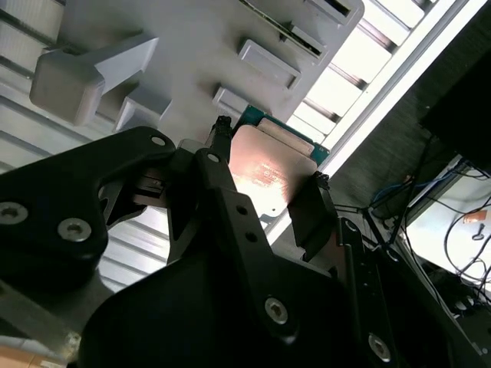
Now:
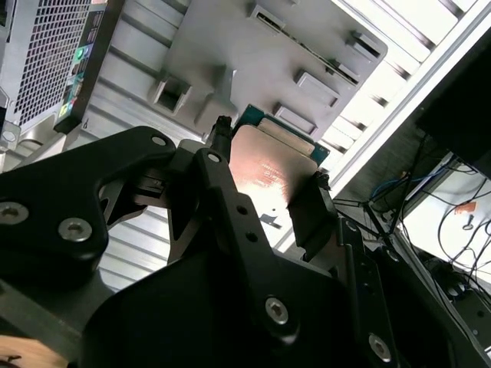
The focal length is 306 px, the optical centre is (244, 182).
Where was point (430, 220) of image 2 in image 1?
[436, 229]
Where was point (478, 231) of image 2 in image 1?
[489, 242]
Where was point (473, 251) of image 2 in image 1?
[484, 263]
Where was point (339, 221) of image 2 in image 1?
on the gripper
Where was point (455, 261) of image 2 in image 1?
[463, 273]
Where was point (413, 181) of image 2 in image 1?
[418, 186]
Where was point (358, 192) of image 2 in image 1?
[358, 196]
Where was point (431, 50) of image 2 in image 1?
[425, 12]
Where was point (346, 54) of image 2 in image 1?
[304, 14]
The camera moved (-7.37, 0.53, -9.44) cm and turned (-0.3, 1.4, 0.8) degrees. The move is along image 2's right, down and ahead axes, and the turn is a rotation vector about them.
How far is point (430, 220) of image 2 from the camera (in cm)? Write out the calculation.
In image 1: (436, 229)
Lens distortion: small
Without the rotation = (436, 229) rotated by (0.3, -1.4, -0.8) degrees = (426, 224)
Parallax in x = 426 - 430 = -4 px, too small to triangulate
Estimated depth ≈ 141.3 cm
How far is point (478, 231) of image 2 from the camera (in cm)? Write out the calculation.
In image 1: (489, 242)
Lens distortion: small
Without the rotation = (489, 242) rotated by (0.3, -1.4, -0.8) degrees = (478, 236)
Parallax in y = 236 - 231 = 5 px, too small to triangulate
Estimated depth ≈ 146.4 cm
